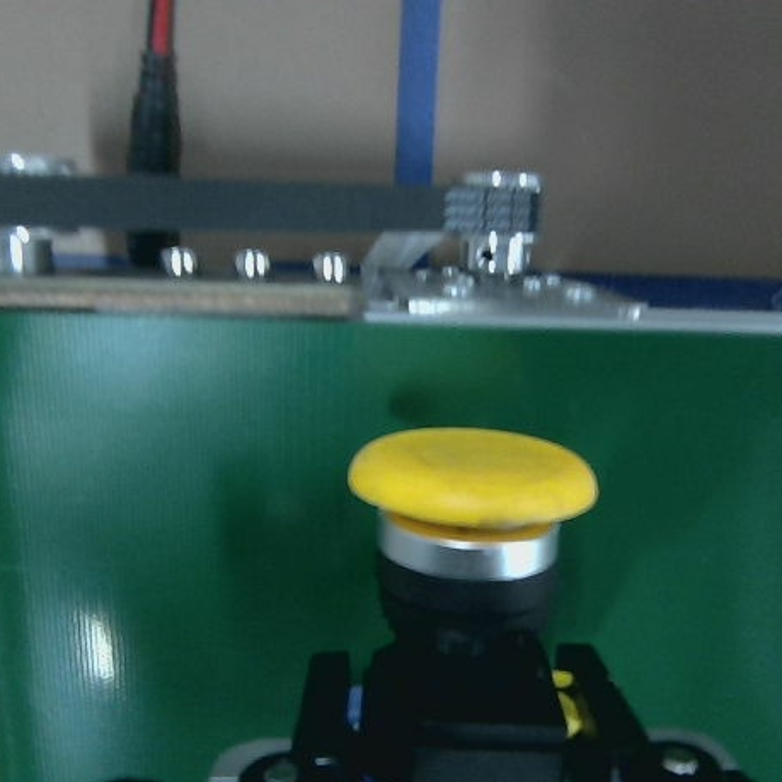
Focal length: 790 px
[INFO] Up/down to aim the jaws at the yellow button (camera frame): Up
